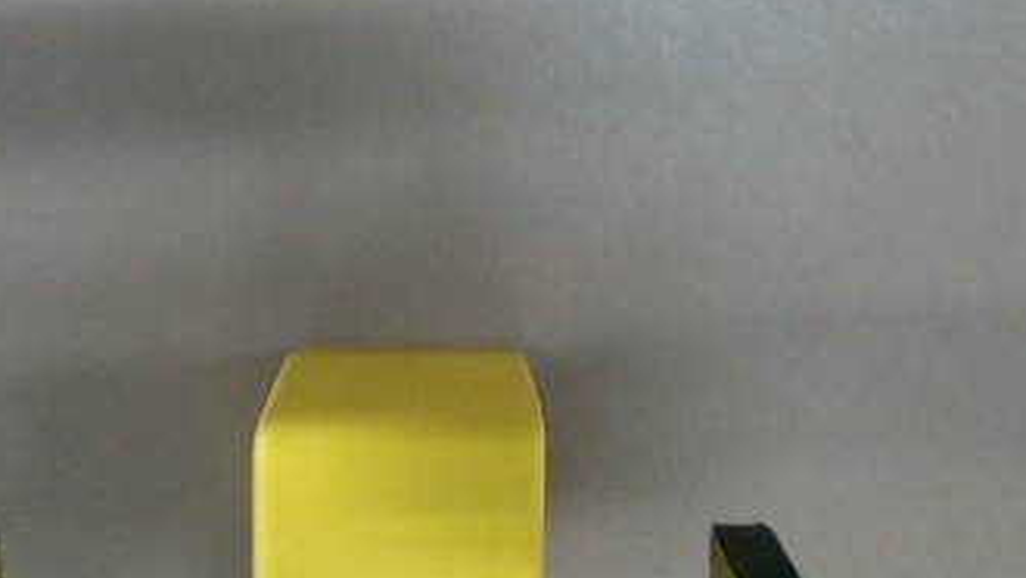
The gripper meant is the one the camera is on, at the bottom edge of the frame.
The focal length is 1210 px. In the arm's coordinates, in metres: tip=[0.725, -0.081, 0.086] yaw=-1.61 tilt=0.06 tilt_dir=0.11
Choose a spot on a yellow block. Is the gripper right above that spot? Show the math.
Yellow block: pixel (399, 520)
Spot straight below the gripper: (367, 486)
Offset right in the picture ≈ 0.005 m
Offset up in the picture ≈ -0.006 m
Picture right, in the arm's axes = (cos(yaw), sin(yaw)) = (cos(-1.61), sin(-1.61)) = (-0.039, -0.999)
Picture up, in the arm's axes = (-sin(yaw), cos(yaw)) = (0.999, -0.039)
Move = offset right × picture right + offset up × picture up = 0.005 × (-0.039, -0.999) + (-0.006) × (0.999, -0.039) = (-0.006, -0.005) m
Target = tip + move = (0.725, -0.081) + (-0.006, -0.005) = (0.719, -0.086) m
Length of the move = √((-0.006)² + (-0.005)²) = 0.008 m
Lined up (within 0.02 m)? 0.008 < 0.02, so yes
